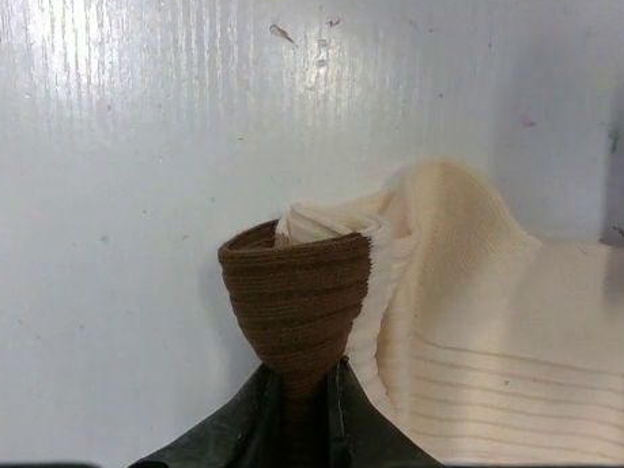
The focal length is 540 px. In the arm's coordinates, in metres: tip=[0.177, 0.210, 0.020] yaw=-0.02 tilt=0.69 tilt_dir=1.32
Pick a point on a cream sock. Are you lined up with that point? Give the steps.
Cream sock: at (532, 361)
Going straight down, the gripper lands at: (306, 369)
Gap right in the image: about 0.073 m
Gap up in the image: about -0.006 m
Image right, in the arm's axes = (cos(yaw), sin(yaw)) = (cos(-0.02), sin(-0.02)) = (1.000, -0.020)
Image up, in the arm's axes = (-sin(yaw), cos(yaw)) = (0.020, 1.000)
Move = gap right * image right + gap up * image up = 0.073 * (1.000, -0.020) + (-0.006) * (0.020, 1.000) = (0.073, -0.007) m
Target = tip + move = (0.177, 0.210) + (0.073, -0.007) = (0.250, 0.203) m
Distance to move = sqrt(0.073^2 + (-0.007)^2) = 0.073 m
Lined up (within 0.02 m)? 0.073 >= 0.02, so no
